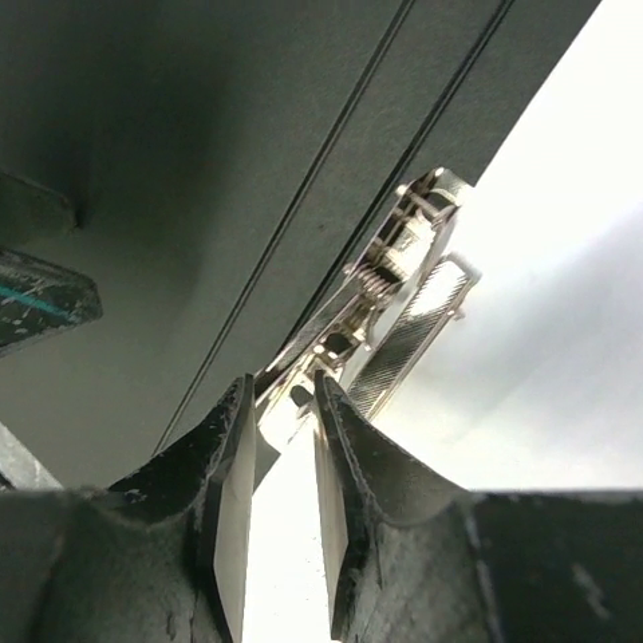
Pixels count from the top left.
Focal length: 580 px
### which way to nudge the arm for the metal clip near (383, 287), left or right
right

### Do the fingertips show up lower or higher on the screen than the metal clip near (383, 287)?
lower

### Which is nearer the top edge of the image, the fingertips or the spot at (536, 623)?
the fingertips

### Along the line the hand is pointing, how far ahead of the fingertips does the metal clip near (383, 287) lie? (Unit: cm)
2 cm

